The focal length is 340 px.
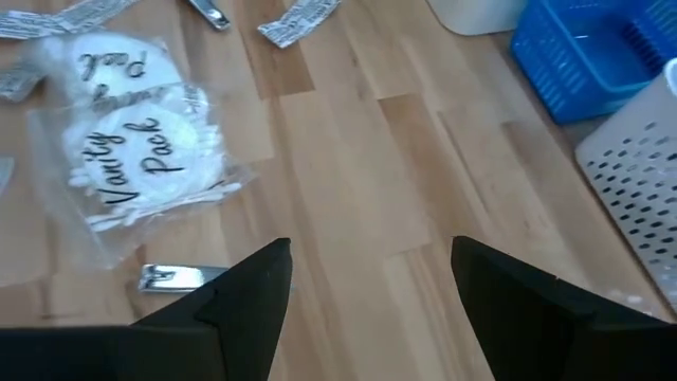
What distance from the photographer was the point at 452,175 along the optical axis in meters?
0.250

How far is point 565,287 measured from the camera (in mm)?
71

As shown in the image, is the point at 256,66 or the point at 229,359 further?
the point at 256,66

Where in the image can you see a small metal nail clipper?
[175,277]

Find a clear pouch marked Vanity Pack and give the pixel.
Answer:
[132, 159]

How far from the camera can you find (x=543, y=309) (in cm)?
6.5

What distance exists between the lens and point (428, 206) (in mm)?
237

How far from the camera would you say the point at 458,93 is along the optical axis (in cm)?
28.4

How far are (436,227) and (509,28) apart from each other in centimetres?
21.6

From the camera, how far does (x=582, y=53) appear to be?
23.9 cm

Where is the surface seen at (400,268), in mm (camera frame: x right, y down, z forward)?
(34, 49, 216)

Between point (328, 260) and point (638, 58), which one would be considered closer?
point (328, 260)

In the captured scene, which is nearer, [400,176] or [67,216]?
[67,216]

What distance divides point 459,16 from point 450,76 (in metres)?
0.057

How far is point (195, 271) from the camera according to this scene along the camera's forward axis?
189 millimetres

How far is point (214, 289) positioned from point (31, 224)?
7.78 inches

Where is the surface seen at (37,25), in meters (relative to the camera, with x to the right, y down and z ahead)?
(-0.223, -0.119, 0.246)

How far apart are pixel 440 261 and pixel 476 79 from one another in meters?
0.167

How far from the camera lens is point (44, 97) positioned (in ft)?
0.747
